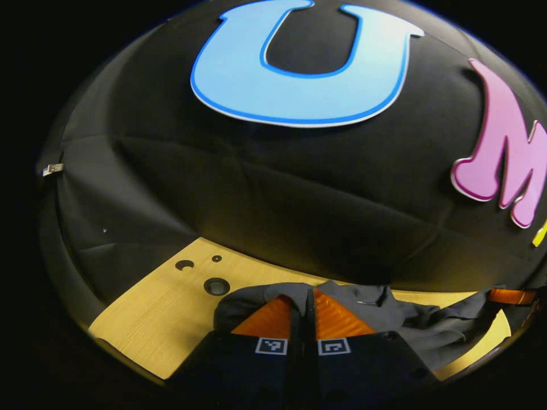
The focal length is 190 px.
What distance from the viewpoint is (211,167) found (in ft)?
0.903

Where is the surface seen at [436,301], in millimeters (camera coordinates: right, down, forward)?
(410, 295, 263)

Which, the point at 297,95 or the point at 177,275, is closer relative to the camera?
the point at 297,95

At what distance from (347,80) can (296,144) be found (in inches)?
4.51

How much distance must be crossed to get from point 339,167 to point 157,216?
44.3 cm

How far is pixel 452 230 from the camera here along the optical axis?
0.184 meters

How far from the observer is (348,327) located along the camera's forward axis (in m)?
0.071

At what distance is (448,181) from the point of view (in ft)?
0.515

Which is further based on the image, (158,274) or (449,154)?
(158,274)

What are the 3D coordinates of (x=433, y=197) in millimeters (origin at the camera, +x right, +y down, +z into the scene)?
(216, -13, 178)

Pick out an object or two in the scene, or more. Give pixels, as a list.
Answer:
- grey garment (396, 319)
- wooden table (156, 324)

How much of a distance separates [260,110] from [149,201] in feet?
1.227

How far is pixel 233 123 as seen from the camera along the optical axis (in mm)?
221

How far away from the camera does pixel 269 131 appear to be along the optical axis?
0.698 ft

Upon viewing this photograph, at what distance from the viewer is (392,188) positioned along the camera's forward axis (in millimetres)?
197

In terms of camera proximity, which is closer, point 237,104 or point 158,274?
point 237,104

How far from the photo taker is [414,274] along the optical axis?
265mm

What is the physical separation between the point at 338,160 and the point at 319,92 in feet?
0.323
